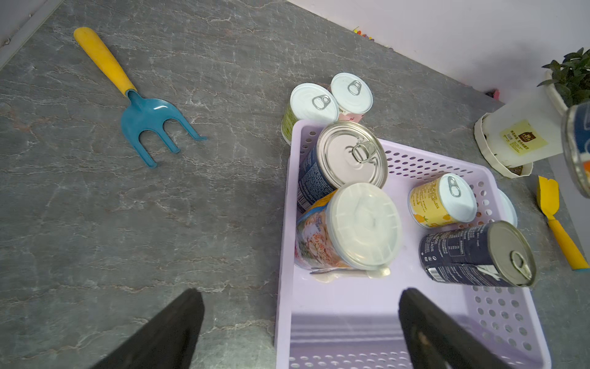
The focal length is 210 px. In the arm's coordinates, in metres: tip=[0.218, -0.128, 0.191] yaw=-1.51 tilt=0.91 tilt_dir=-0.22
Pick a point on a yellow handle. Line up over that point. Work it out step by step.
Yellow handle: pixel (87, 37)
Where the gripper would land: (249, 282)
Error right in the image: about -0.235 m
Error up in the image: about 0.281 m
Image right, in the arm's axes = (cos(yaw), sin(yaw)) = (cos(-1.51), sin(-1.51)) = (0.061, -0.998)
Image up, in the arm's axes = (-sin(yaw), cos(yaw)) = (0.998, 0.061)
Move = error right * image right + error up * image up = -0.235 * (0.061, -0.998) + 0.281 * (0.998, 0.061) = (0.266, 0.252) m
New position = tip + move = (0.218, -0.128) + (0.266, 0.252) = (0.484, 0.124) m
Length of the move = sqrt(0.266^2 + 0.252^2) = 0.366 m
Lined up before the move (within 0.02 m)? 0.366 >= 0.02, so no
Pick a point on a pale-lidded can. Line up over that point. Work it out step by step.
Pale-lidded can: pixel (312, 104)
Where the gripper would land: (249, 282)
Error right in the image: about 0.064 m
Error up in the image: about 0.221 m
Image right, in the arm's axes = (cos(yaw), sin(yaw)) = (cos(-1.51), sin(-1.51)) = (0.061, -0.998)
Image up, in the arm's axes = (-sin(yaw), cos(yaw)) = (0.998, 0.061)
Move = error right * image right + error up * image up = 0.064 * (0.061, -0.998) + 0.221 * (0.998, 0.061) = (0.224, -0.050) m
New position = tip + move = (0.218, -0.128) + (0.224, -0.050) = (0.442, -0.178) m
Length of the move = sqrt(0.224^2 + (-0.050)^2) = 0.230 m
Lined up before the move (within 0.02 m)? 0.230 >= 0.02, so no
